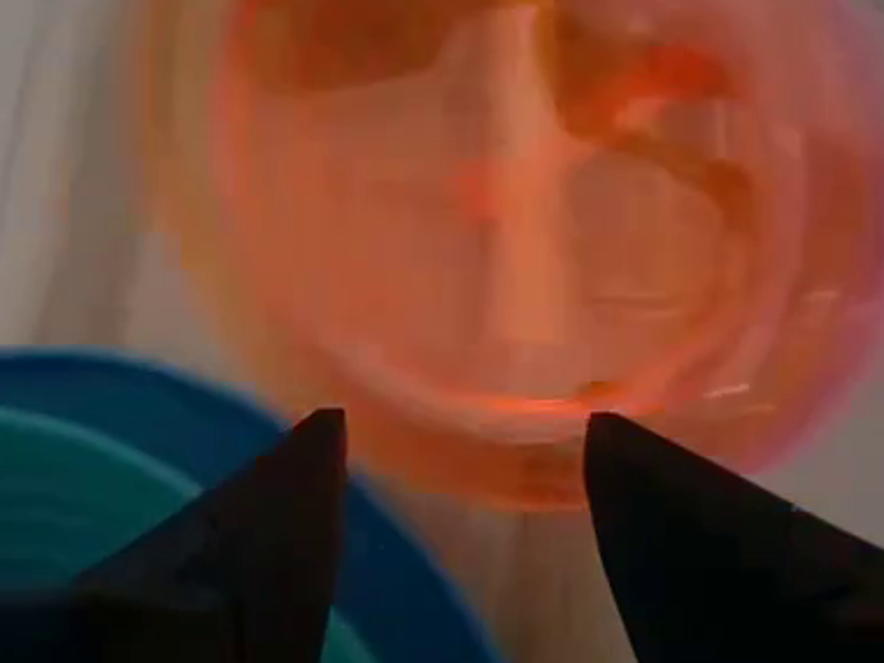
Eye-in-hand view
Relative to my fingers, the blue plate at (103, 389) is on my left.
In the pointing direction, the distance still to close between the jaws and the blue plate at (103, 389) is 64 mm.
